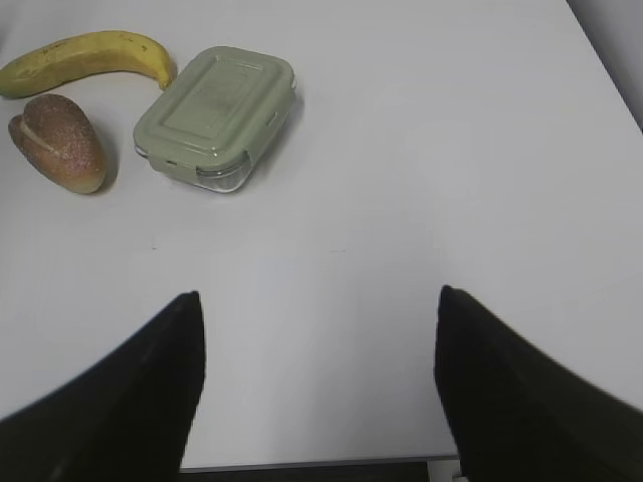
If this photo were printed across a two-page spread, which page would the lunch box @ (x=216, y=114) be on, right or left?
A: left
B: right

A

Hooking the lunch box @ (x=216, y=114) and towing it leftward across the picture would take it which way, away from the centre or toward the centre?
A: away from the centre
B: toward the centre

A

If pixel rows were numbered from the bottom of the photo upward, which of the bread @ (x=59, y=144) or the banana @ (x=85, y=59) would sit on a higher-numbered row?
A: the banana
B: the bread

A

